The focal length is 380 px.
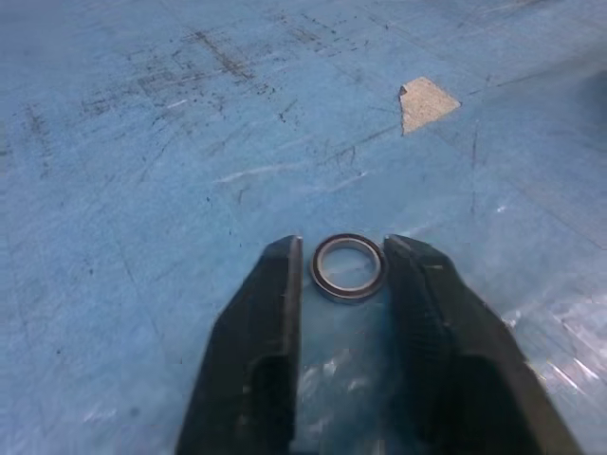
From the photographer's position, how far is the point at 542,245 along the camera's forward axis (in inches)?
4.09

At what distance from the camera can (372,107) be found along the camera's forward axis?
14.7 centimetres

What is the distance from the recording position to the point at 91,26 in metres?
0.211

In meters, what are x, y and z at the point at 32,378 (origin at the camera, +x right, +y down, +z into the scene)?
(-0.066, 0.037, 0.090)

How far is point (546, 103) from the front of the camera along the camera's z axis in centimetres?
14.3

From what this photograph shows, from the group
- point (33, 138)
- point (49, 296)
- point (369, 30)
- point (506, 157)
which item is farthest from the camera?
point (369, 30)

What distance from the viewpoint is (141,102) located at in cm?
15.9

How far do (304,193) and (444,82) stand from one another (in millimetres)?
83

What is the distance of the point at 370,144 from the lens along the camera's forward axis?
134mm

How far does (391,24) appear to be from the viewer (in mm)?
188

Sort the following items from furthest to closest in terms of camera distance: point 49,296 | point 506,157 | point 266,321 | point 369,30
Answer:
point 369,30 > point 506,157 > point 49,296 > point 266,321

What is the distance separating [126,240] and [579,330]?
0.410ft

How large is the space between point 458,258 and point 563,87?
0.327 feet

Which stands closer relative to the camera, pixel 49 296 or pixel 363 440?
pixel 363 440

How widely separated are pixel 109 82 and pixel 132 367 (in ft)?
0.454

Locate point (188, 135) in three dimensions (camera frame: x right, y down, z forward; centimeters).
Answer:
(-4.5, -3.6, 14.4)

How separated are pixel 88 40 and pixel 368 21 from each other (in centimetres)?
15.0

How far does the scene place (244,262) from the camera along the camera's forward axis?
106mm

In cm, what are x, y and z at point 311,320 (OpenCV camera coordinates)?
(0.1, 2.3, 9.4)

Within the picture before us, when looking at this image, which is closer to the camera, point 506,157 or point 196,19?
point 506,157

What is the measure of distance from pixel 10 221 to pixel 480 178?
0.156m

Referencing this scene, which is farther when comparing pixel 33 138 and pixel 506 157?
pixel 33 138

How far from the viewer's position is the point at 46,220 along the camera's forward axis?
122 millimetres
